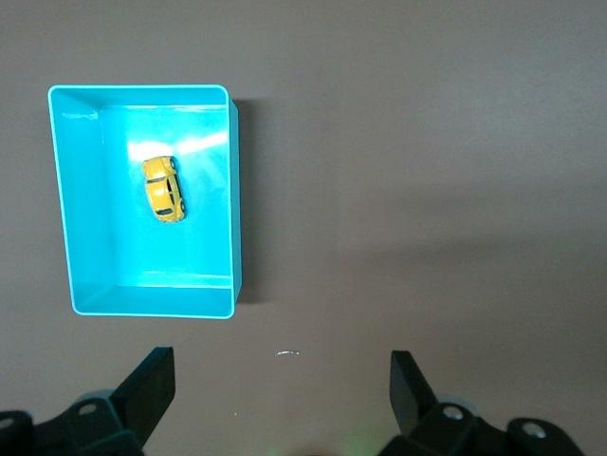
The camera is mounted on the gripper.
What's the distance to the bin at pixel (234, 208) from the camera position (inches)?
Approximately 21.6 in.
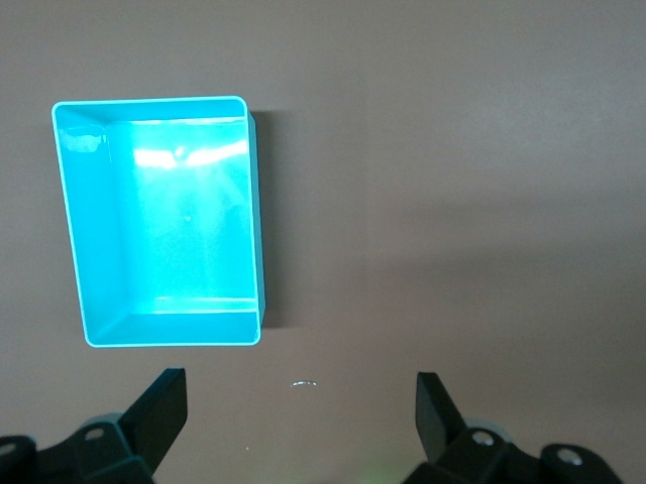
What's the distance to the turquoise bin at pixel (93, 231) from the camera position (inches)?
Approximately 21.4 in.
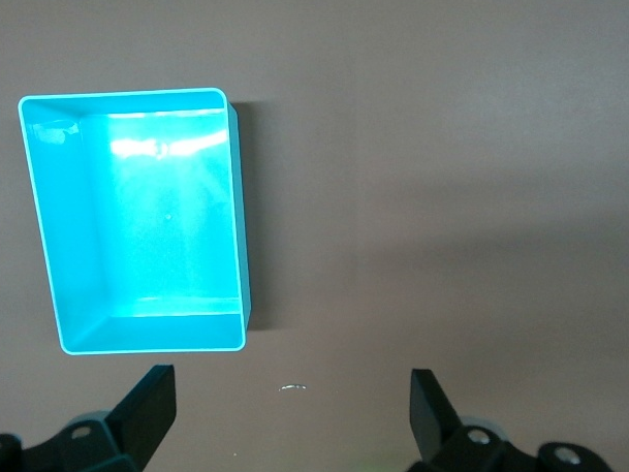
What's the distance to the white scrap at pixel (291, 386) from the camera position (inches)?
Approximately 25.0 in.
